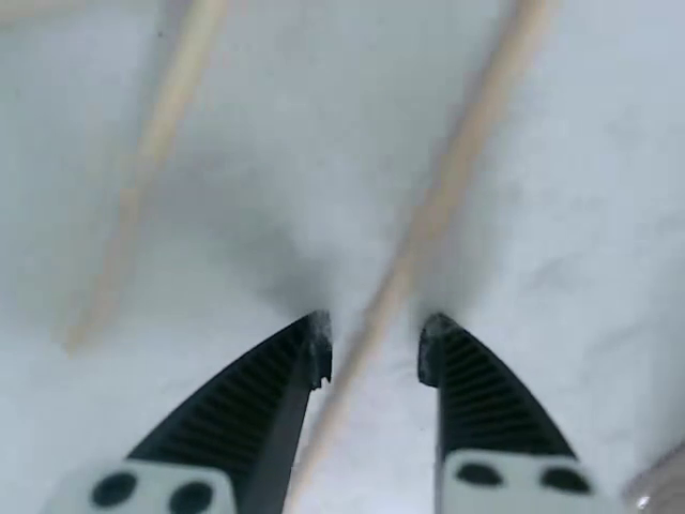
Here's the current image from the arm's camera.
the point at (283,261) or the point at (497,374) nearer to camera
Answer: The point at (497,374).
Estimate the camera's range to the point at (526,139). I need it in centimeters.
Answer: Approx. 11.8cm.
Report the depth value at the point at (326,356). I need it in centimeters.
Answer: Approx. 13.8cm.
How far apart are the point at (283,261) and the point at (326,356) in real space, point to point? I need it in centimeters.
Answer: Approx. 3.0cm.
